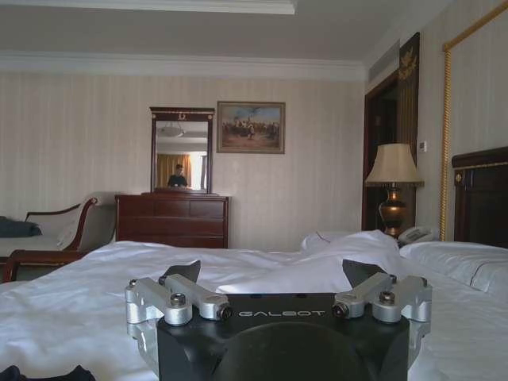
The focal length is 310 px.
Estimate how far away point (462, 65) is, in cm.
201.6
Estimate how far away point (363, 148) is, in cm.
369.9
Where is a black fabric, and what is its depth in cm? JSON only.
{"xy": [11, 229], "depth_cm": 329.1}
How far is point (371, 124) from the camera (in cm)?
358.7
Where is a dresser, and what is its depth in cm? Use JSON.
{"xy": [175, 218], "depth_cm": 321.7}
